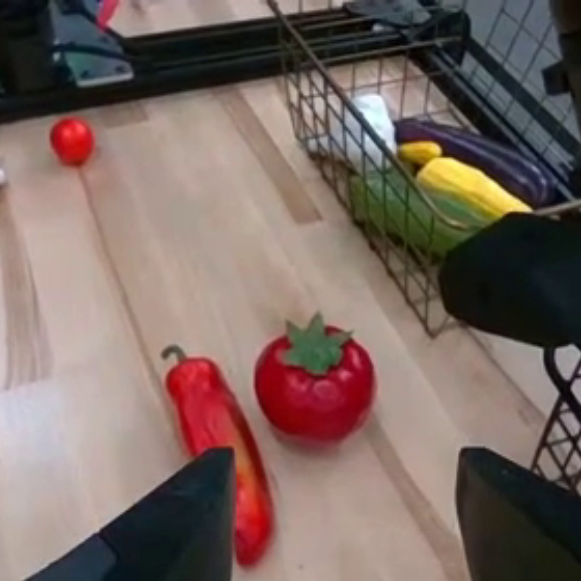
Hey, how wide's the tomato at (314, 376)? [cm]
About 6.7 cm

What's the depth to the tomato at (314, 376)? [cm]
About 36.2 cm

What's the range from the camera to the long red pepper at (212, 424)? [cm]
About 37.1 cm

